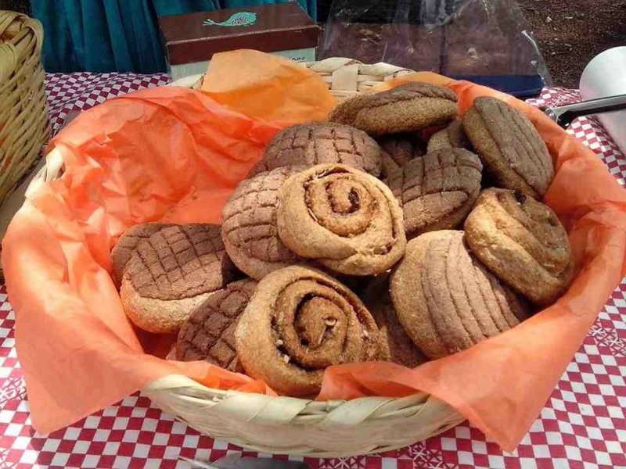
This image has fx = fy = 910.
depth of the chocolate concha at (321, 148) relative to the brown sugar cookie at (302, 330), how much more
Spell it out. One hundred forty-five millimetres
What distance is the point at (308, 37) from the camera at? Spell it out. Nine hundred eighty-three millimetres
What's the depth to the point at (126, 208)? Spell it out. Eight hundred twenty-one millimetres
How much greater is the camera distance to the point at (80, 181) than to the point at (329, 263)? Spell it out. One hundred nine millimetres
